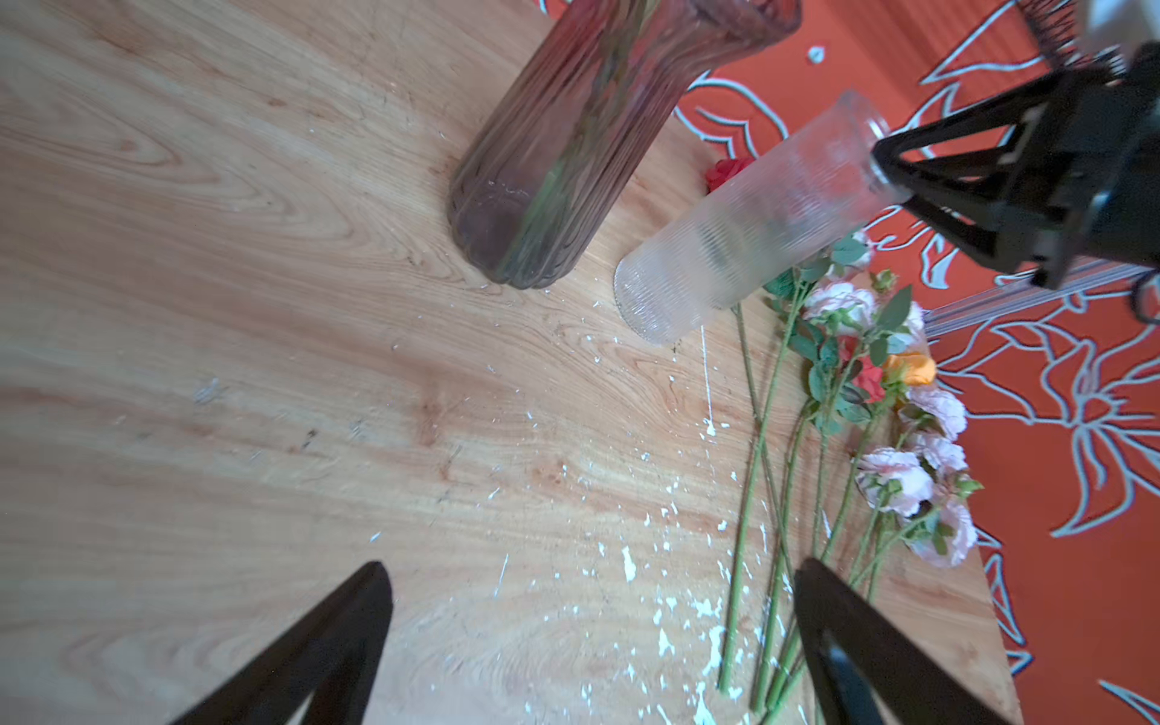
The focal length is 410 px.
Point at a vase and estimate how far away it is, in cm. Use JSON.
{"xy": [565, 137], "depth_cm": 20.6}
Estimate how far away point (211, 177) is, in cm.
22.5
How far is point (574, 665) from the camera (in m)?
0.248
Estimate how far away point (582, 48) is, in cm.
18.3
